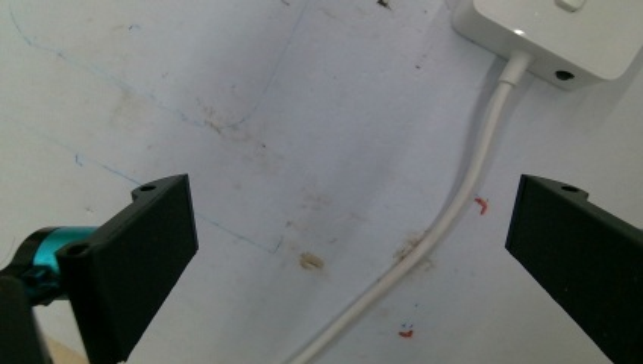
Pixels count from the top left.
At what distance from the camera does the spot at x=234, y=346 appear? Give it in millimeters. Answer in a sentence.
The spot at x=234, y=346 appears at a camera distance of 225 mm.
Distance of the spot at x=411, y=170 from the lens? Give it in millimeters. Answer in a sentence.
Along the camera's viewing axis, the spot at x=411, y=170 is 205 mm out.
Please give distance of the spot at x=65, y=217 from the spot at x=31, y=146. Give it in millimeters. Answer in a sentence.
A straight line from the spot at x=65, y=217 to the spot at x=31, y=146 would be 51 mm long.
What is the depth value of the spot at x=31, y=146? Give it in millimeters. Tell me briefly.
The depth of the spot at x=31, y=146 is 215 mm.
